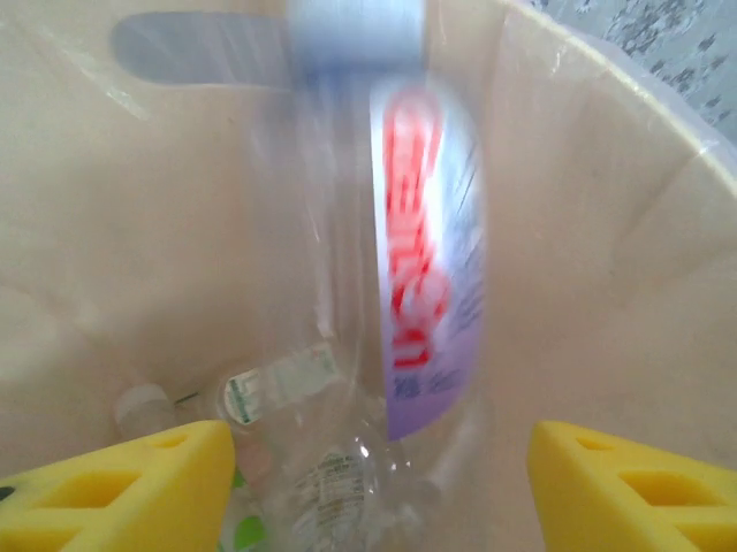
Is the spot at pixel x=60, y=485 nearer the camera than the spot at pixel x=667, y=144, or is it the reverse? The spot at pixel x=60, y=485.
does the camera sit more than 4 inches from the spot at pixel x=189, y=307
True or false? True.
depth from camera for the spot at pixel x=614, y=294
A rough figure will do. 5 inches.
Quick one: depth of the spot at pixel x=610, y=404? A rough figure will do. 6 inches.
What is the depth value of the spot at pixel x=264, y=64? A rough figure will do. 6 inches.
What's the depth to the spot at pixel x=199, y=205? A rough figure will do. 8 inches.
how far apart the spot at pixel x=199, y=205 and the spot at pixel x=264, y=64
A rough figure will do. 3 inches.
